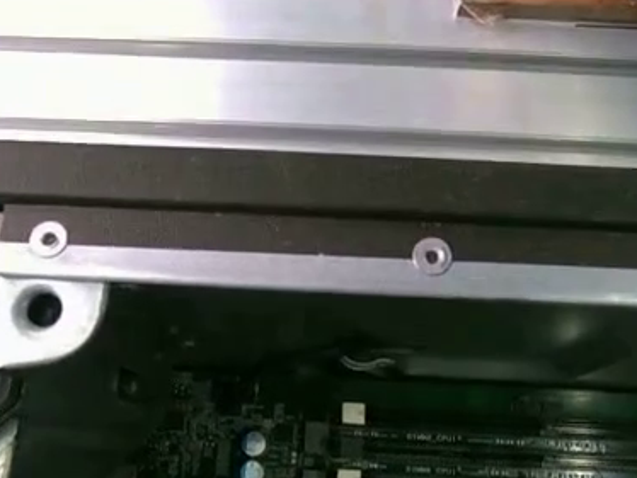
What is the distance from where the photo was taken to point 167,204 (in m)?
0.09

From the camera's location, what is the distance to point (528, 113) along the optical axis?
0.942 feet

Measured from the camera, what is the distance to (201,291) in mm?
91

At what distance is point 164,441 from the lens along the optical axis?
0.22m

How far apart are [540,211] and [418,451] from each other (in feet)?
0.49

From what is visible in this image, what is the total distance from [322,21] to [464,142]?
0.271 ft

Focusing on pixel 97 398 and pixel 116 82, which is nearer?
pixel 97 398

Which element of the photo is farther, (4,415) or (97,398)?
(97,398)

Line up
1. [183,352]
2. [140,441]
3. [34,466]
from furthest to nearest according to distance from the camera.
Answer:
[183,352]
[140,441]
[34,466]

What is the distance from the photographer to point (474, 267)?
86 mm

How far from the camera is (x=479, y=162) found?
0.09m

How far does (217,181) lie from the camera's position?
89 mm

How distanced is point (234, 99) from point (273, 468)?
0.505 feet

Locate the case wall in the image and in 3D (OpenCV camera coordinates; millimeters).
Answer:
[407, 194], at (12, -6, 88)

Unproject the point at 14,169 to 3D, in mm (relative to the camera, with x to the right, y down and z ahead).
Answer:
(-41, -9, 90)

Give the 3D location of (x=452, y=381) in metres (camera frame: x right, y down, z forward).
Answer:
(0.045, 0.049, 0.228)

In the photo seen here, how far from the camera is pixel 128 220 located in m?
0.09

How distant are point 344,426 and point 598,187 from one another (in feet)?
0.46
